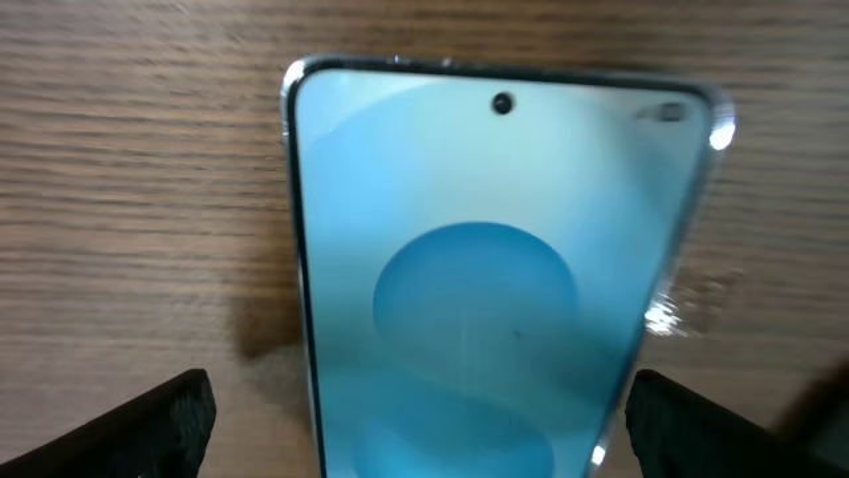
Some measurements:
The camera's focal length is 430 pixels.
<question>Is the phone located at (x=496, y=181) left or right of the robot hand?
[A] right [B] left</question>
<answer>[A]</answer>
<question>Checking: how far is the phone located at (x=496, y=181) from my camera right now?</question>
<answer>3 inches</answer>
